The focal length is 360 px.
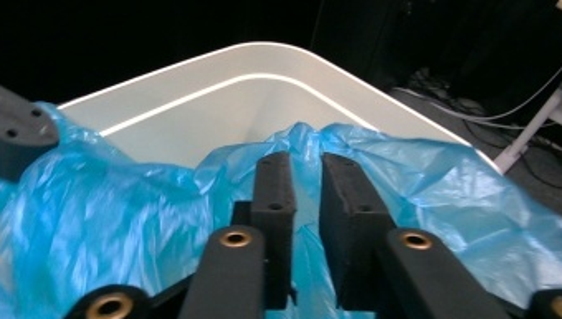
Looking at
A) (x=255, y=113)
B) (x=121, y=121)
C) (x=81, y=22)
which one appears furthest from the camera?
(x=81, y=22)

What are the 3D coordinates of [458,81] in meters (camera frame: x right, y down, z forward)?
(0.940, -0.411, 1.913)

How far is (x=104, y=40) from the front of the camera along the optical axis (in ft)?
3.93

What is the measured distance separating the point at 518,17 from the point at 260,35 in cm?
114.5

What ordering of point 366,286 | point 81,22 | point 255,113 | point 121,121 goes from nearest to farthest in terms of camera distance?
point 366,286
point 121,121
point 255,113
point 81,22

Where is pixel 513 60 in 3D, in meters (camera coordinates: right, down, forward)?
(1.091, -0.466, 1.699)

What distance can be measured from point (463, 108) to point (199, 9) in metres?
1.40

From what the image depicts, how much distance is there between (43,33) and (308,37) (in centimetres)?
92.4

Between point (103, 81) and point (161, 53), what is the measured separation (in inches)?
9.70

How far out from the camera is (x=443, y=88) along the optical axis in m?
1.99

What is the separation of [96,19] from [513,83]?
1.82m

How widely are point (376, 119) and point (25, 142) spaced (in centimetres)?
17.2

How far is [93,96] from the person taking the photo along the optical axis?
170mm

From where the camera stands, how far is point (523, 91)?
66.69 inches

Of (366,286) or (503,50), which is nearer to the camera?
(366,286)

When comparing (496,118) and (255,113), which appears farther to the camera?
(496,118)

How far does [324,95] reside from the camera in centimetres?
23.0

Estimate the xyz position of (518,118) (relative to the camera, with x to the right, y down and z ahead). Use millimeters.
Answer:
(1133, -197, 1729)

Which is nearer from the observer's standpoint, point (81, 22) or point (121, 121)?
point (121, 121)

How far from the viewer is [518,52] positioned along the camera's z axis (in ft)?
5.47

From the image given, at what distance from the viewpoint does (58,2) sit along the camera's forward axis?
1.03 m

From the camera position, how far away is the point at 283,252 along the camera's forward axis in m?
0.08

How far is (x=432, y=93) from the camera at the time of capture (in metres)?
1.96
